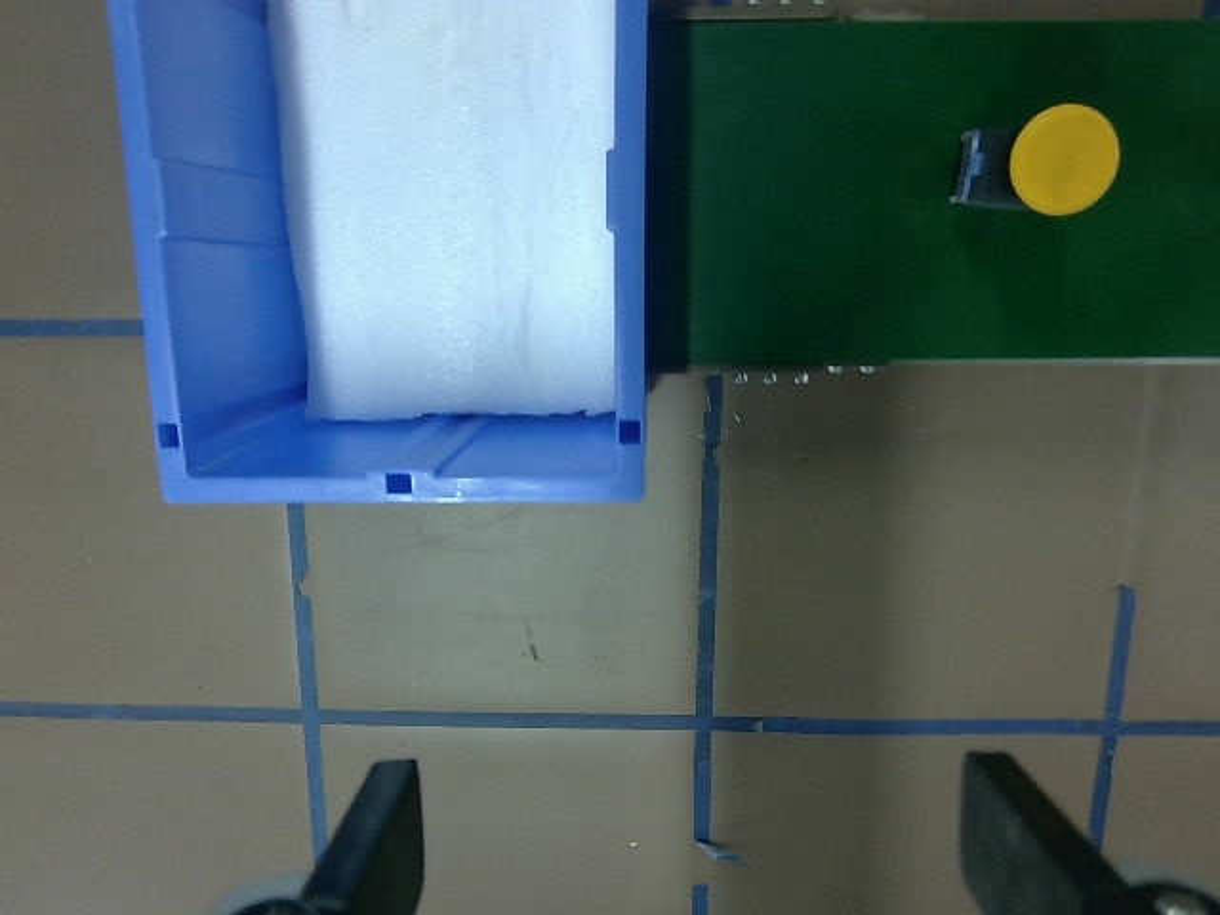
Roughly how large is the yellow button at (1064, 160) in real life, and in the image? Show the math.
Actual span ~ 3.9 cm
Opposite edges: (1064, 105), (1064, 214)
Apparent span = 214 - 105 = 109 px
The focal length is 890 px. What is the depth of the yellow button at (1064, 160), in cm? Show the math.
Distance = focal length * actual span / apparent span = 890 * 3.9 / 109 = 31.8 cm
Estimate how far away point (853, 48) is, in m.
0.398
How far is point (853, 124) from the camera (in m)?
0.404
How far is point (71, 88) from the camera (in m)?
0.472
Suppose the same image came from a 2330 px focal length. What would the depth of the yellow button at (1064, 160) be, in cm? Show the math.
Distance = focal length * actual span / apparent span = 2330 * 3.9 / 109 = 83.4 cm
